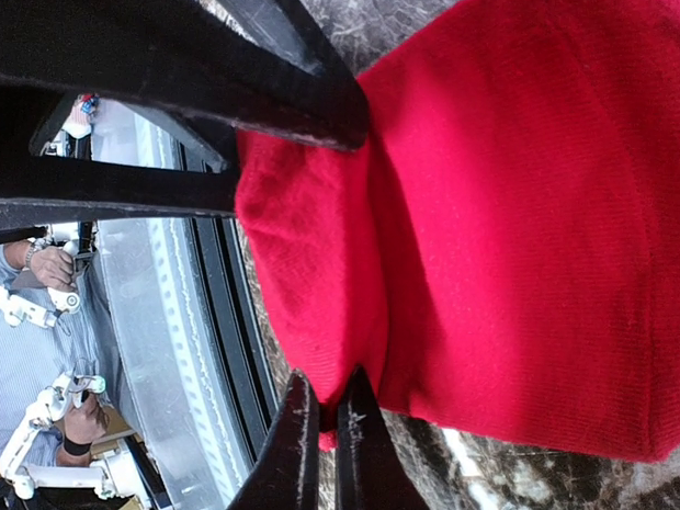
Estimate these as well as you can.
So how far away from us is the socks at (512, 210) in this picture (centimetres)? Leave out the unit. 5.8
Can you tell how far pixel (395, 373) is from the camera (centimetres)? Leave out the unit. 8.1
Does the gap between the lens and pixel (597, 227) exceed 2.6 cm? yes
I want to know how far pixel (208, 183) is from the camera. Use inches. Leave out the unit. 3.2
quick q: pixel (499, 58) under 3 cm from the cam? no
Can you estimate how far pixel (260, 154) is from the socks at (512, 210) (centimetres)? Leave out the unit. 4.8
